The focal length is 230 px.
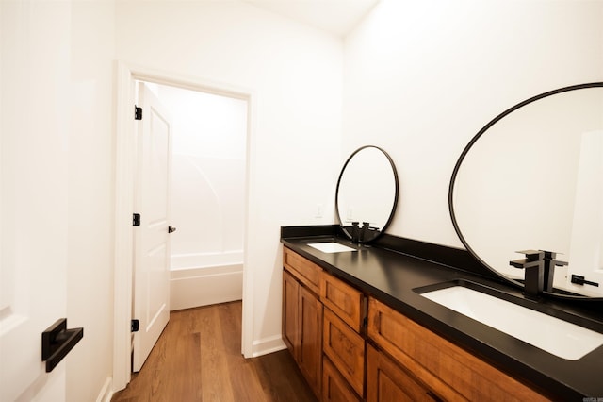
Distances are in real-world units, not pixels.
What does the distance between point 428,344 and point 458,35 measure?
152 cm

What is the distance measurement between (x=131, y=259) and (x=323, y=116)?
187 cm

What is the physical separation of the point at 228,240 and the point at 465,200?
112 inches

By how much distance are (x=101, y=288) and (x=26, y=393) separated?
1144 mm

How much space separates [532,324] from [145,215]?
217 cm

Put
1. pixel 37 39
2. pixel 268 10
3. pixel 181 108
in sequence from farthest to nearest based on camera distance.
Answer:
pixel 181 108 > pixel 268 10 > pixel 37 39

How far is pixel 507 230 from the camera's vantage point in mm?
1022

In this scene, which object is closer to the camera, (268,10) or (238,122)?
(268,10)

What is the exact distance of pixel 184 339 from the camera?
78.8 inches

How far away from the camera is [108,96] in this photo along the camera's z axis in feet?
4.63

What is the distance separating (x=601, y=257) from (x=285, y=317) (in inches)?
68.5

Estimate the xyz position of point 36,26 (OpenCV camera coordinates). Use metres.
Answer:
(-0.53, -0.35, 0.46)

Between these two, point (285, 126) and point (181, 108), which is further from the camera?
point (181, 108)

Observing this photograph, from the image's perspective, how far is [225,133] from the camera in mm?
3266

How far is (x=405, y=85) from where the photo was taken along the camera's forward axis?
5.11ft

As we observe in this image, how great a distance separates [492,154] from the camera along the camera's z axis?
42.8 inches

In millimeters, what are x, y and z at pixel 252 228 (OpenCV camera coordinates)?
(-384, 220, 1816)

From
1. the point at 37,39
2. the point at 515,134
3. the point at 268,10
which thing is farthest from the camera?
the point at 268,10

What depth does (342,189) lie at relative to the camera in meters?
2.10

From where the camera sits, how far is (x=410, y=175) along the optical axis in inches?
60.1

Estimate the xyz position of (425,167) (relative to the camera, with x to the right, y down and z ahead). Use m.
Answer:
(0.77, -0.21, 1.42)

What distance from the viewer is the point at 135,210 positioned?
1.60 metres

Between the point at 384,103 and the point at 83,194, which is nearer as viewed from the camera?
the point at 83,194
